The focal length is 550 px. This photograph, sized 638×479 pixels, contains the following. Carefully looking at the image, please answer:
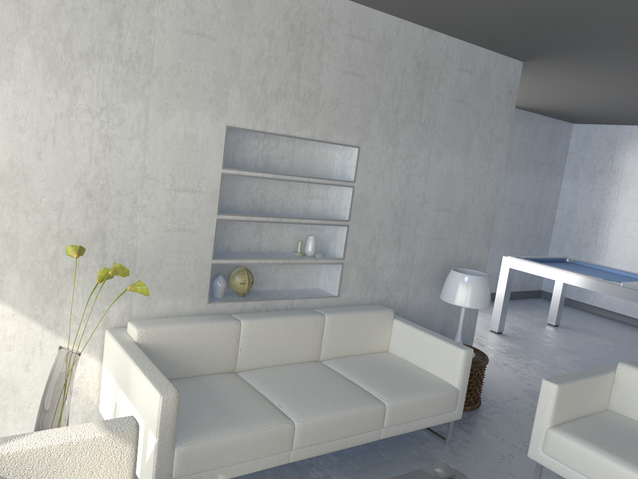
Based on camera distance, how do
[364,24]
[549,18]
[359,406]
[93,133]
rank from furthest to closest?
[364,24]
[549,18]
[359,406]
[93,133]

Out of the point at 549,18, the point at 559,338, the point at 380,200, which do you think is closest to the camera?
the point at 549,18

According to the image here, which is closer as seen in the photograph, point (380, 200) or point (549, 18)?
point (549, 18)

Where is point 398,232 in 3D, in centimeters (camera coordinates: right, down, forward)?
(55, -5, 385)

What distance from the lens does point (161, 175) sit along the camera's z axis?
280 cm

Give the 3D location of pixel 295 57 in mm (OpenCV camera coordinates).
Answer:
(-132, -1028, 3115)

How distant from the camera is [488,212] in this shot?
4.37 m

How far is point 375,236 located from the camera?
373 cm

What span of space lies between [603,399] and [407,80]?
2.26 metres

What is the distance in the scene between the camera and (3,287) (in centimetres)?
249

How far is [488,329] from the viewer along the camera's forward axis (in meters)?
5.97

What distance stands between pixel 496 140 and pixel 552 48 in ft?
2.55

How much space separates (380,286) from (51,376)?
7.26 feet

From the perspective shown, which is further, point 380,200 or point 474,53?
point 474,53

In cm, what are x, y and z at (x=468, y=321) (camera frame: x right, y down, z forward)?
(122, 67, 450)

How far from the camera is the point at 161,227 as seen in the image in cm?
286

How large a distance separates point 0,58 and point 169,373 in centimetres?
162

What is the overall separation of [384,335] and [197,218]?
147cm

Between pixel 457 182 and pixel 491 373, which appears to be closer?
pixel 457 182

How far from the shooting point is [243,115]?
3.00 metres

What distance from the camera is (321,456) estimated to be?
9.73 ft

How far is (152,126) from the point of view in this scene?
2.73m

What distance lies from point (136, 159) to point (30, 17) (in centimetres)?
74
